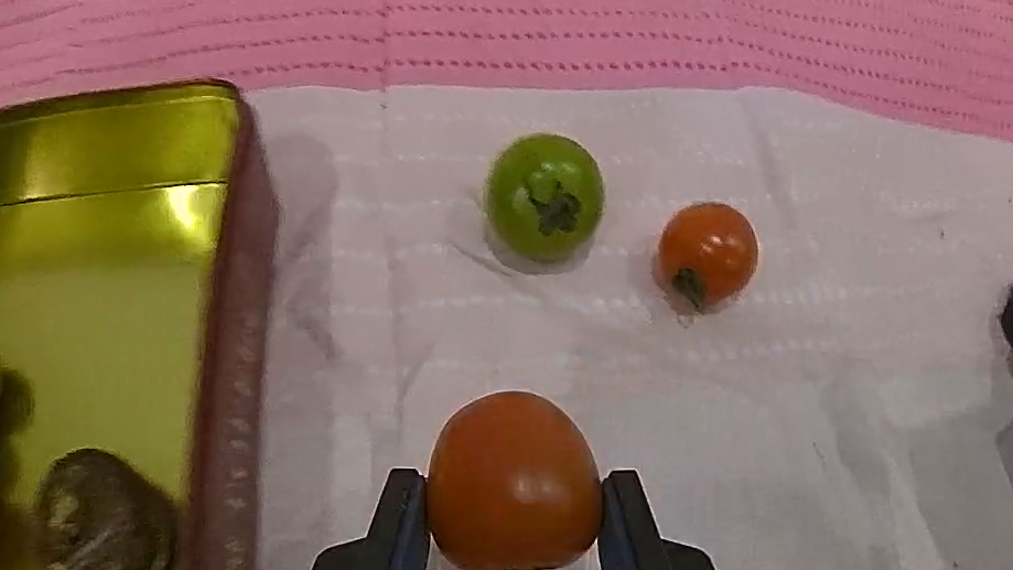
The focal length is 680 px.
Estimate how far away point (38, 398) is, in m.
0.18
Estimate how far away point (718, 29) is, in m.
0.29
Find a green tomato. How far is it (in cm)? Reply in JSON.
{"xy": [547, 191], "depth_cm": 19.3}
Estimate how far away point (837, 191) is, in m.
0.24
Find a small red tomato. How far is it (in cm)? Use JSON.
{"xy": [706, 260], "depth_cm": 19.7}
